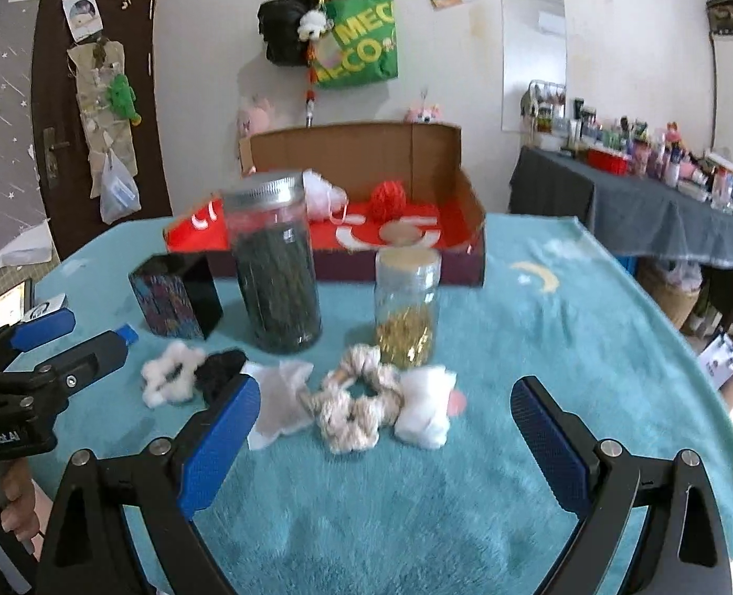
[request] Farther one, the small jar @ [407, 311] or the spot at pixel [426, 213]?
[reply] It would be the spot at pixel [426, 213].
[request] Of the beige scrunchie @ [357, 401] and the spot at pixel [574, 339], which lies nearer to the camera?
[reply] The closer one is the beige scrunchie @ [357, 401].
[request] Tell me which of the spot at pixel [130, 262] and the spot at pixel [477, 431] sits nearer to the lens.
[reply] Should be the spot at pixel [477, 431].
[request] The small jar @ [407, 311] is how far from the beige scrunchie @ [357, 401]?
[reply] Looks like 0.064 m.
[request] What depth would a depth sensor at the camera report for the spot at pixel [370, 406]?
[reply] 0.165 m, roughly.
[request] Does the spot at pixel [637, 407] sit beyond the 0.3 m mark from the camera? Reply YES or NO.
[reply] NO.
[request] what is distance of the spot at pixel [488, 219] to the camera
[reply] It's about 0.472 m away.
